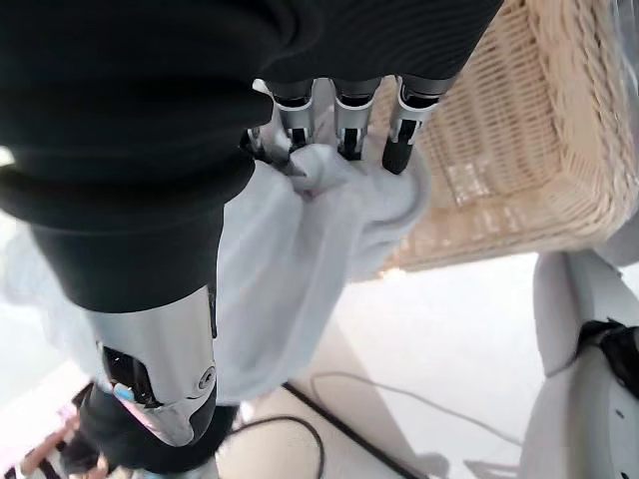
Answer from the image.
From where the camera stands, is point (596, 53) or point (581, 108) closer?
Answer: It's point (596, 53).
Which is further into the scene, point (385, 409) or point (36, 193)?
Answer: Point (385, 409) is the farther one.
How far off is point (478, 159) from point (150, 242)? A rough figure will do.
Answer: That's roughly 14 inches.
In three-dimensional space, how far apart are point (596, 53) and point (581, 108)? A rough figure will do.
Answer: Around 2 inches, point to point.
